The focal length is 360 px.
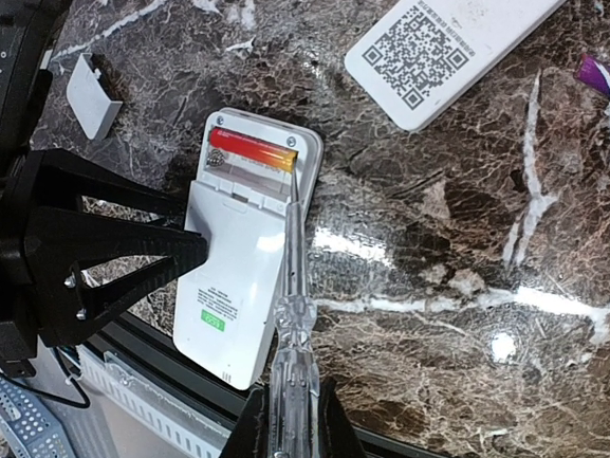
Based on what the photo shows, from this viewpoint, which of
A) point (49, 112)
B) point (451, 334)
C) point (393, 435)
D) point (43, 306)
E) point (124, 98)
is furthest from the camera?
point (49, 112)

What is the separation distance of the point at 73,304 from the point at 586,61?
21.0 centimetres

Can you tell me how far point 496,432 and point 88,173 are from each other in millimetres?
227

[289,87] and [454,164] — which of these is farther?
[289,87]

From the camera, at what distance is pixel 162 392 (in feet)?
0.801

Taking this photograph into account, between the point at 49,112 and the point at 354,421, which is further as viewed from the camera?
the point at 49,112

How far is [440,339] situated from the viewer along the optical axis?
144 millimetres

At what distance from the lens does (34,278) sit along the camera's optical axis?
0.105 metres

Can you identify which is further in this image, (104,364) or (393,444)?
(104,364)

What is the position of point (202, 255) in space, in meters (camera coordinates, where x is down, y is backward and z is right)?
(0.012, -0.158, -0.046)

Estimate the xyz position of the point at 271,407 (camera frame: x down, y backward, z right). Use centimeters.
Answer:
(4.3, -8.0, -0.8)

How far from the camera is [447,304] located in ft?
0.455

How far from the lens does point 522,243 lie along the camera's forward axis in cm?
12.0

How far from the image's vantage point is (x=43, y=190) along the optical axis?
0.431 ft

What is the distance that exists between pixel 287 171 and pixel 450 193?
0.064 meters

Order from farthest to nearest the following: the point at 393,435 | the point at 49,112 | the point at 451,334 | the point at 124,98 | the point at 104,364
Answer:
the point at 104,364
the point at 49,112
the point at 124,98
the point at 393,435
the point at 451,334

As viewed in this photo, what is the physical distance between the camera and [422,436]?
0.158 metres

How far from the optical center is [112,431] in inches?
12.74

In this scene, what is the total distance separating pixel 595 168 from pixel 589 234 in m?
0.024

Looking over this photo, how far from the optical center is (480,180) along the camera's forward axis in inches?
4.80

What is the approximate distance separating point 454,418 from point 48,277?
186 millimetres

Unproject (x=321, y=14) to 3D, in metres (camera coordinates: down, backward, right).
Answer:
(-0.088, -0.131, 0.008)

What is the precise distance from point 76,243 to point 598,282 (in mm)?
196
